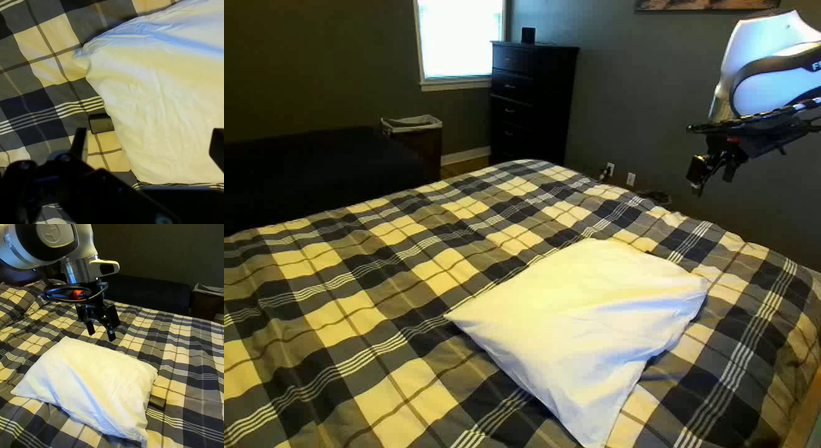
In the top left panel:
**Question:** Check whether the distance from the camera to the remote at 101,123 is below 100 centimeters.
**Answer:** yep

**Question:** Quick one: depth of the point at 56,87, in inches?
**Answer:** Somewhere near 24 inches.

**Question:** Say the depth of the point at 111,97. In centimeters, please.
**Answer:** It's 51 centimeters away.

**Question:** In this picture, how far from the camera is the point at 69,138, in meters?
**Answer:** That's 0.67 meters.

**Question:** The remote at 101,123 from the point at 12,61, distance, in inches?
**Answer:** Close to 11 inches.

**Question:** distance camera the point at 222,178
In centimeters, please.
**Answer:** The point at 222,178 sits about 56 centimeters away.

